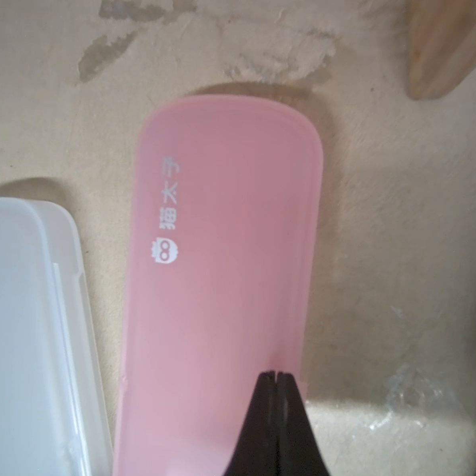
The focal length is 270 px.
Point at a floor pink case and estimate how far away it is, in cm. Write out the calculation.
Location: (225, 248)
Edges: (127, 284), (307, 297)
Size in the image = √((307 - 127)² + (297 - 284)²) = 180 px
Real size ≈ 8.0 cm
Distance from the camera = focal length × real size / size in the image = 270 × 8.0 / 180 = 12.0 cm
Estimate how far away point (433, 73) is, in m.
0.088
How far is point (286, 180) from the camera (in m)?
0.109
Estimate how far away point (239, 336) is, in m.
0.112
